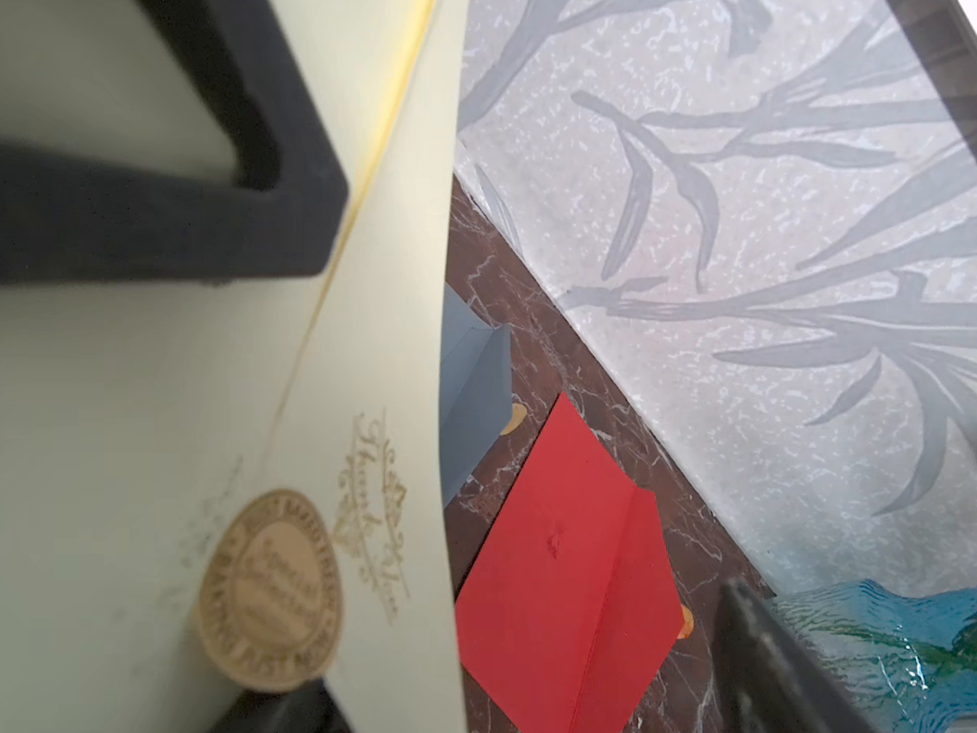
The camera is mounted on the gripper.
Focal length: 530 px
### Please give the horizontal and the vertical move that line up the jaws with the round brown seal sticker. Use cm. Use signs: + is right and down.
-3.6, -2.4

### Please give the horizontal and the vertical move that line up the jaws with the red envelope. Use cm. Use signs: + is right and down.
1.9, 25.6

